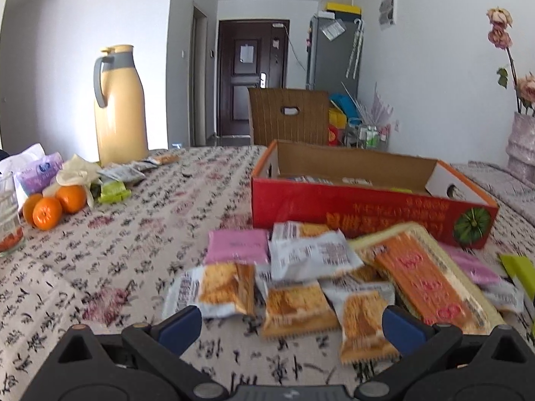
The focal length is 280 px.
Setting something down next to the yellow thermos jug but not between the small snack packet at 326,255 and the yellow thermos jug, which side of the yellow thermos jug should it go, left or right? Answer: Left
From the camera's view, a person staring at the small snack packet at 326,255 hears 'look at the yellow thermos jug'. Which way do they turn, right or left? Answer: Left
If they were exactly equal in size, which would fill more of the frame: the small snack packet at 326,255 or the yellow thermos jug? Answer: The small snack packet
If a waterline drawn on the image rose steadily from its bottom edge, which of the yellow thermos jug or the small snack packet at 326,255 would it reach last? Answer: The yellow thermos jug
